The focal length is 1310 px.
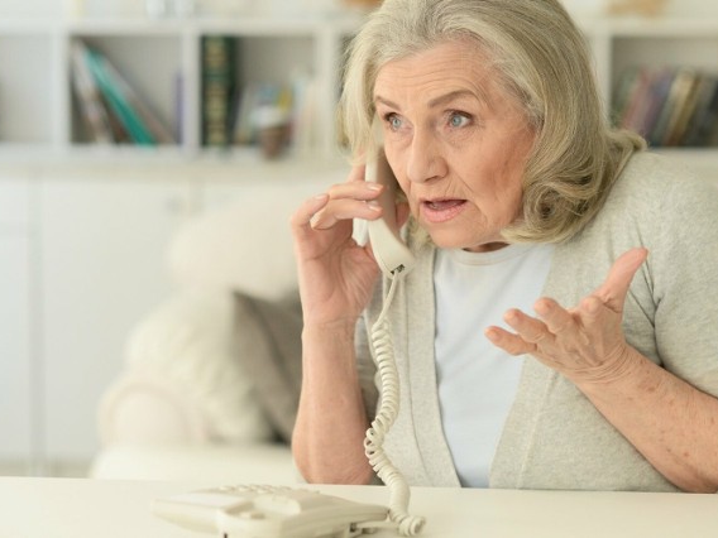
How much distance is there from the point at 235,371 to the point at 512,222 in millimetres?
1228

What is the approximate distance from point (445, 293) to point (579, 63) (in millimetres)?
317

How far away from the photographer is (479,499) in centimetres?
120

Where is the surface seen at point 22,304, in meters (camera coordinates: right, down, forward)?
(-1.02, 0.11, 3.96)

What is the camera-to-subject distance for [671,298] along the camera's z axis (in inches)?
53.1

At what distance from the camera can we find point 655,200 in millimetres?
1382

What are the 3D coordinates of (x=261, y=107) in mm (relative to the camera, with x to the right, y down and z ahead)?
(-299, -492, 3995)

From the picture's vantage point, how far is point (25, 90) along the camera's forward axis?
4296 mm

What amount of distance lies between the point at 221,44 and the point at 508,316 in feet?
9.91

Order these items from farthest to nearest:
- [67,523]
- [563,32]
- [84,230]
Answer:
1. [84,230]
2. [563,32]
3. [67,523]

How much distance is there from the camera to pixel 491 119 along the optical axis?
1.40 meters

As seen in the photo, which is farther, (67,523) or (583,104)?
(583,104)

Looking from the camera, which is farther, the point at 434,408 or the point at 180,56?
the point at 180,56

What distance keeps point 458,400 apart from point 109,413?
1.33 m

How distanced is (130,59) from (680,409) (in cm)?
321

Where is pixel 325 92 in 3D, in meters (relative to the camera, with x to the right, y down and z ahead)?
(-0.10, -0.53, 3.93)

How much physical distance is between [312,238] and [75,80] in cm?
274

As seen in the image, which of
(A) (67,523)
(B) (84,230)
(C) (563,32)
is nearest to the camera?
(A) (67,523)

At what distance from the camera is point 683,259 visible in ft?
4.39

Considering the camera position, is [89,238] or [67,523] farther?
[89,238]

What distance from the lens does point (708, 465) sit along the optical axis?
133 cm

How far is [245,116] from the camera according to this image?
4.04 m

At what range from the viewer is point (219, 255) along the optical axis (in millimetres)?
2852
